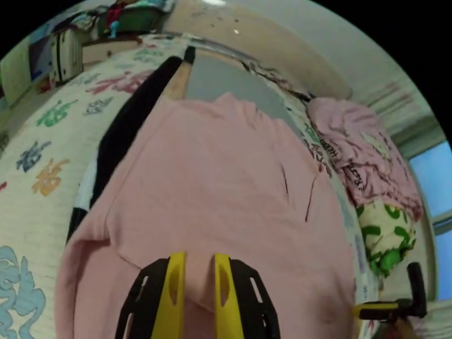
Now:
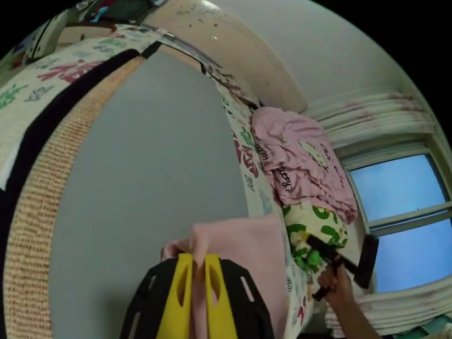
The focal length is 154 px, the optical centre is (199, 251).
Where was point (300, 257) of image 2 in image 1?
[374, 261]
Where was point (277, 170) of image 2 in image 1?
[347, 167]
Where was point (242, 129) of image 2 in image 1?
[305, 126]
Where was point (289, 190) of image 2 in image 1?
[362, 188]
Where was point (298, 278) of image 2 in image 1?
[372, 285]
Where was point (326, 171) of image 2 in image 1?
[391, 164]
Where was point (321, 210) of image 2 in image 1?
[392, 209]
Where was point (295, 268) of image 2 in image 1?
[370, 274]
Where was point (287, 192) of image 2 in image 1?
[360, 191]
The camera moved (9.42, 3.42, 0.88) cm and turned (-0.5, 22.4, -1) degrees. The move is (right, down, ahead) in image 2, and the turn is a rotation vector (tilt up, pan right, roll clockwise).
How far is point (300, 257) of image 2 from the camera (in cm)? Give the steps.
Match in image 1: (374, 261)
Lens distortion: too large to triangulate
Depth ≈ 97.3 cm
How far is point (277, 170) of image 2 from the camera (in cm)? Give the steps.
Match in image 1: (347, 167)
Lens distortion: too large to triangulate
Depth ≈ 81.7 cm
